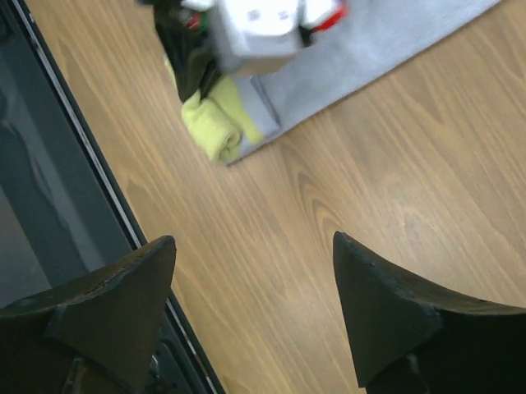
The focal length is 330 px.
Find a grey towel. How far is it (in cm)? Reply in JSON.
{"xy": [384, 32], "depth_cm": 29.8}
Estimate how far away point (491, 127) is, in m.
0.28
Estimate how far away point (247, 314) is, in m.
0.34
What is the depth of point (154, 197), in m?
0.36
